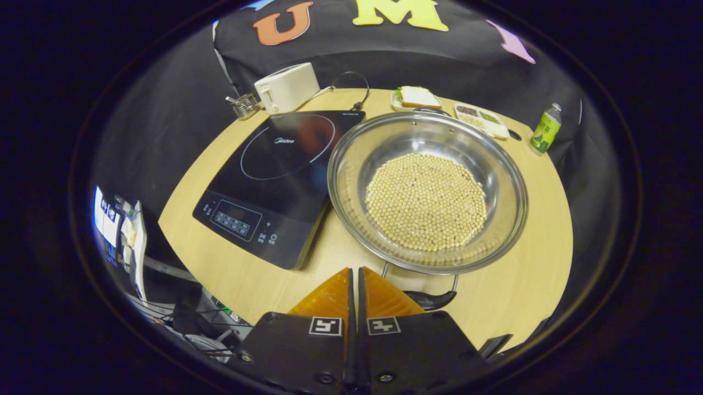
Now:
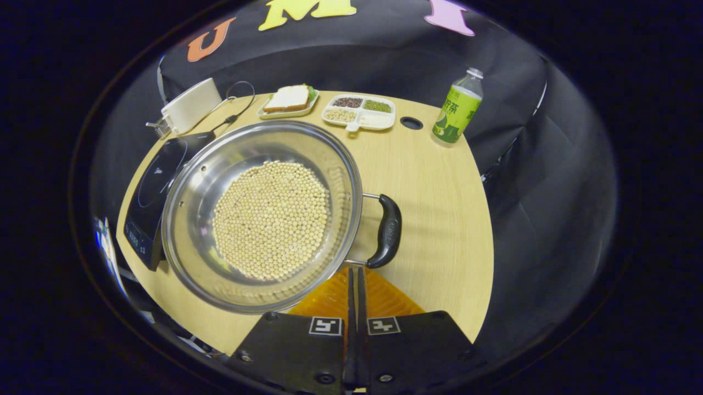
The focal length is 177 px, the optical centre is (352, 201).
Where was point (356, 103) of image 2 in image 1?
[474, 112]
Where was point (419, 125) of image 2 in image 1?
[519, 137]
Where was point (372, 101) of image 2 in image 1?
[483, 113]
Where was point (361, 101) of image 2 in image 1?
[476, 111]
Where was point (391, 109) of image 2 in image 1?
[499, 122]
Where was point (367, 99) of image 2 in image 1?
[478, 110]
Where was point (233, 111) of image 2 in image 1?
[350, 100]
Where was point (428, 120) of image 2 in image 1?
[520, 134]
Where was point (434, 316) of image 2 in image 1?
on the gripper
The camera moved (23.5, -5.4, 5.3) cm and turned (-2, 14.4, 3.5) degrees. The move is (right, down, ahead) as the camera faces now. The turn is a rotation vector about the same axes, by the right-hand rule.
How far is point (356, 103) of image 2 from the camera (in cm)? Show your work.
In image 1: (474, 112)
Lens distortion: too large to triangulate
Estimated depth: about 38.5 cm
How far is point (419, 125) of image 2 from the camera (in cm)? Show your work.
In image 1: (519, 137)
Lens distortion: too large to triangulate
Estimated depth: about 36.7 cm
